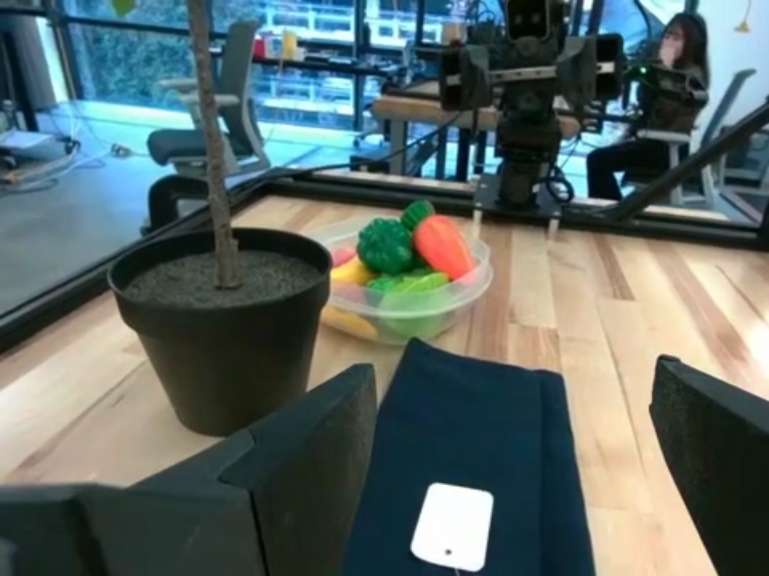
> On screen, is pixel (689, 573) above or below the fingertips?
below
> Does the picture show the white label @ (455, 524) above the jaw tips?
no
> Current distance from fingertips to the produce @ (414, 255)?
approx. 35.2cm
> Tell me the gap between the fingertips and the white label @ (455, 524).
approx. 18.0cm
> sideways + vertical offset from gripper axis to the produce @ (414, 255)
left 5.3cm, down 6.8cm
